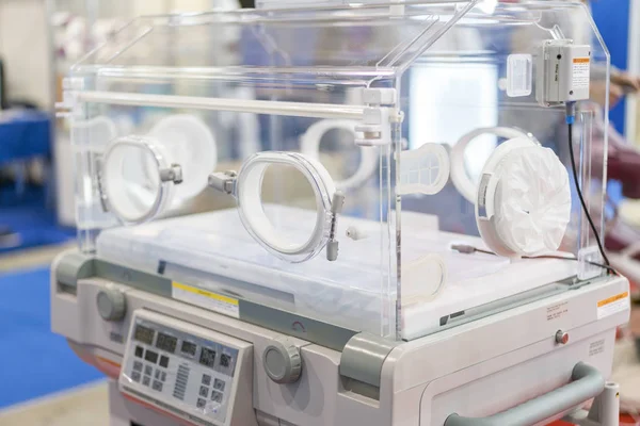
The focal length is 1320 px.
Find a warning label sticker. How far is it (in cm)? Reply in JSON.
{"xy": [205, 299], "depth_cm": 209.2}
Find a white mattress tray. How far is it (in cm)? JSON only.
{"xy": [323, 279], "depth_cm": 194.3}
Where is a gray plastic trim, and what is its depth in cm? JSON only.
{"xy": [164, 290], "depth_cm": 216.6}
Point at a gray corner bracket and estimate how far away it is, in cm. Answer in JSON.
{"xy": [365, 358], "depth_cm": 178.8}
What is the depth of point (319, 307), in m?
1.934
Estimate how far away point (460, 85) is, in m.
2.263
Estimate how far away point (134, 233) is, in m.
2.307
